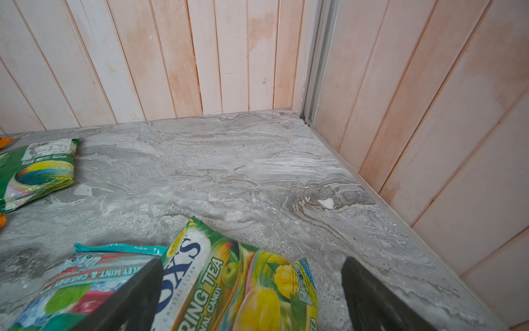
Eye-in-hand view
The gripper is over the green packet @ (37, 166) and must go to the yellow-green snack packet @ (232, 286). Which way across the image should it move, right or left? right
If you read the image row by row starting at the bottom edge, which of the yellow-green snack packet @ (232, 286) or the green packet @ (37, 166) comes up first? the yellow-green snack packet
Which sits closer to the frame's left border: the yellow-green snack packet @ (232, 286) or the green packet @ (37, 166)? the green packet
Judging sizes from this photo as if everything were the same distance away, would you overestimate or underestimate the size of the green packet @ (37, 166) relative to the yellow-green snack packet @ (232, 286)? underestimate
